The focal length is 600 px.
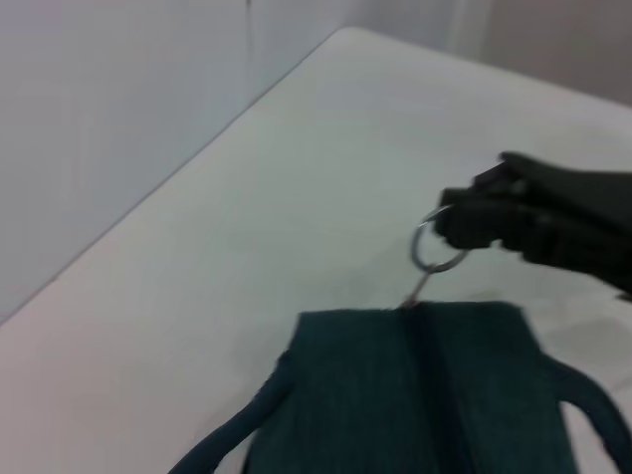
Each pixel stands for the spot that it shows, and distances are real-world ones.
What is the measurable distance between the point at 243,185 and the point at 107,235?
128 millimetres

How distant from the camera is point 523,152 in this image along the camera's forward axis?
0.622 meters

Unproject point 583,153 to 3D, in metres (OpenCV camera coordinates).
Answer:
(0.272, -0.084, 0.625)

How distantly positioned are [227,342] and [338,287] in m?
0.100

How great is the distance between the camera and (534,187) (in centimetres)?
33.3

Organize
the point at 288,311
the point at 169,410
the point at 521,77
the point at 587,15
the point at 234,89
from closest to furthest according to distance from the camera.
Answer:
1. the point at 169,410
2. the point at 288,311
3. the point at 234,89
4. the point at 521,77
5. the point at 587,15

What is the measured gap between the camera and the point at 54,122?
16.11 inches

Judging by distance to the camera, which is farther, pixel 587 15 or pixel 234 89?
pixel 587 15

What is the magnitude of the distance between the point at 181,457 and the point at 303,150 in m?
0.321

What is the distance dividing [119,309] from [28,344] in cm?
6.6

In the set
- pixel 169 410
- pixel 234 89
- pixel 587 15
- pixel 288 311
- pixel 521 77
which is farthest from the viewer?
pixel 587 15

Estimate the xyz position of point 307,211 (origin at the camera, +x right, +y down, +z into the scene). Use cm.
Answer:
(-0.8, -2.3, 54.4)

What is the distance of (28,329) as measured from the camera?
1.450 ft

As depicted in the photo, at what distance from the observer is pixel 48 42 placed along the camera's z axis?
0.378m

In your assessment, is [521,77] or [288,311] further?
[521,77]

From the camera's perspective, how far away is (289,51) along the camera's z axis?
0.669 metres

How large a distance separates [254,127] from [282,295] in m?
0.215

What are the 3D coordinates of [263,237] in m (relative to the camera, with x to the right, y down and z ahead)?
(-0.045, 0.000, 0.519)

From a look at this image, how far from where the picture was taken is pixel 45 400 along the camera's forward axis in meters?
0.406

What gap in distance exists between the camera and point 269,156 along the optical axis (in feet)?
1.942

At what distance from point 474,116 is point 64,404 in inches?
19.25

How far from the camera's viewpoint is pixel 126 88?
459 mm

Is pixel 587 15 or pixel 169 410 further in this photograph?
pixel 587 15
